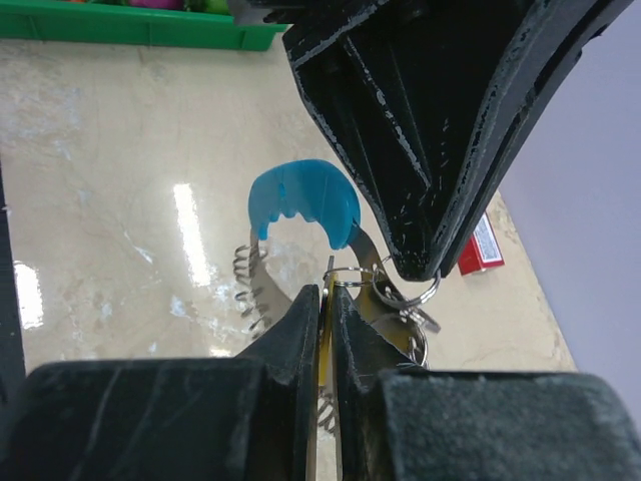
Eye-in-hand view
<question>How much is the distance from the point at column 193, row 252 to the point at column 46, row 249? (Unit: millimeters)</question>
<answer>Around 145 mm</answer>
<question>Compute the depth of the point at column 516, row 179 in camera coordinates. (Unit: millimeters)</question>
<answer>Around 668 mm</answer>
<question>Tell me the distance between the camera and the point at column 588, row 168. (Unit: millimeters)</question>
<answer>Around 567 mm</answer>
<question>Find the distance between the point at column 437, row 161 and the point at column 516, row 179. (Unit: millimeters)</question>
<answer>Around 639 mm</answer>
<question>In this picture, how far from the camera is the point at column 437, row 161? (Unit: millimeters)</question>
<answer>Around 106 mm</answer>
